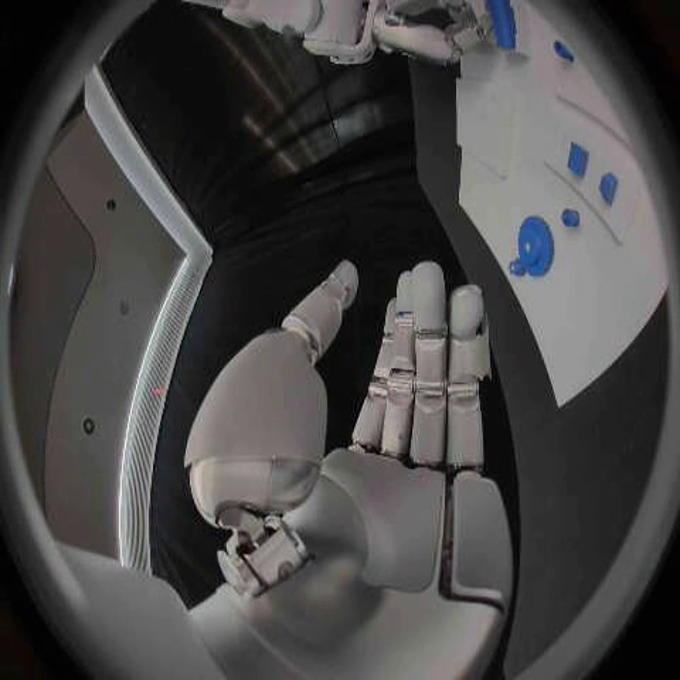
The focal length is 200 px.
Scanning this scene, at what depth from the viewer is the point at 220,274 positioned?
51.56 inches

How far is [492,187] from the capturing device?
0.205 metres

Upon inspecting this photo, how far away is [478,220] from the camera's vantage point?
0.929 feet

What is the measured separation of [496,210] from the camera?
8.41 inches

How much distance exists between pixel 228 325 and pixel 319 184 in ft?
3.076

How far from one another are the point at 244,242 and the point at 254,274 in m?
0.406

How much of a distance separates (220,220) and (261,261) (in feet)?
2.674

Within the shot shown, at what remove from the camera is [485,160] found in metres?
0.196

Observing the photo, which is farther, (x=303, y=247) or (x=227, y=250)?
(x=227, y=250)

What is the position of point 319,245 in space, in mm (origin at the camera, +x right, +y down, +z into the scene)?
(-122, -406, 985)

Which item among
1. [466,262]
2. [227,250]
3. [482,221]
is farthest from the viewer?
[227,250]

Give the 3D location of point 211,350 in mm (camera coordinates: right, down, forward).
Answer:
(-814, 54, 1039)

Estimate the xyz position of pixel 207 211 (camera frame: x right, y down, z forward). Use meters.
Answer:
(-1.206, -0.920, 1.324)

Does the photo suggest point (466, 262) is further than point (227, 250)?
No

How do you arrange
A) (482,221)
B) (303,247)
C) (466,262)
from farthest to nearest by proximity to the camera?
(303,247) → (466,262) → (482,221)

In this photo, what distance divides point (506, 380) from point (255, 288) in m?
1.178

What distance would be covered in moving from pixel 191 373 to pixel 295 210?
3.751ft

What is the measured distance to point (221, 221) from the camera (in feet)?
4.735

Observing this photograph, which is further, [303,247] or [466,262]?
[303,247]

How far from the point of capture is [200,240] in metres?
1.372

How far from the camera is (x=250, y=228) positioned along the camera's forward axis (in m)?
1.376

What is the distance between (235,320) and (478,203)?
1174 millimetres

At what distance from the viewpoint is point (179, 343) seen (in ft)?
3.906
